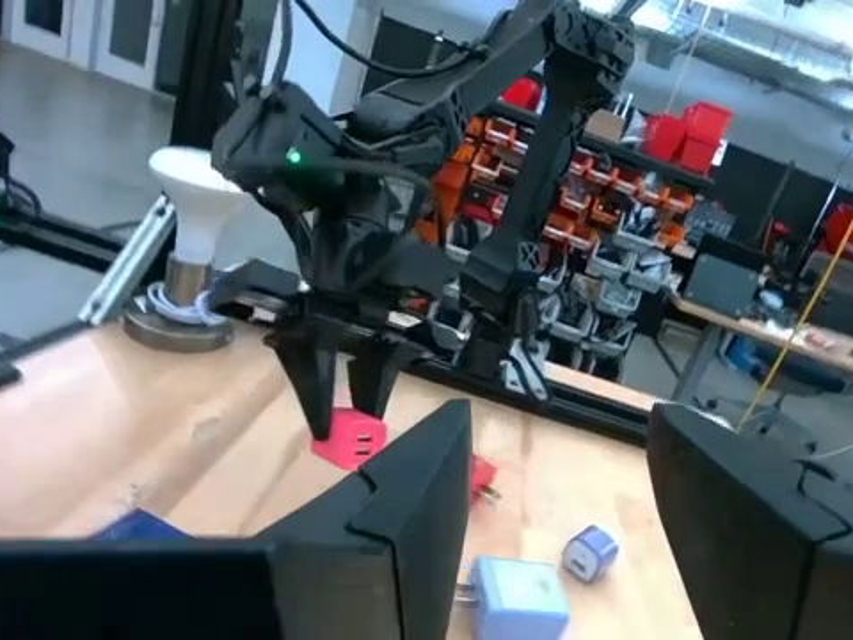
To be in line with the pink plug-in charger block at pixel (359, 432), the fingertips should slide eleven centimetres left.
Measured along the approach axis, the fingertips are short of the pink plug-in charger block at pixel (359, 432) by twenty-four centimetres.
